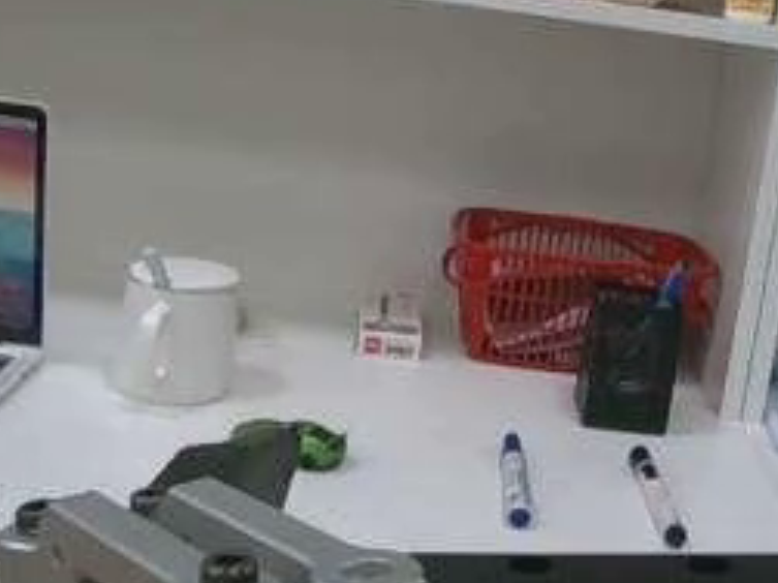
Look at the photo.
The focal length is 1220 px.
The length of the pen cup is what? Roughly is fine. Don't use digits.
Twelve centimetres.

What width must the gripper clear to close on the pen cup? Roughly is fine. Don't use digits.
Eight centimetres.

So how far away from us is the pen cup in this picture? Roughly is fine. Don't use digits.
One hundred centimetres.

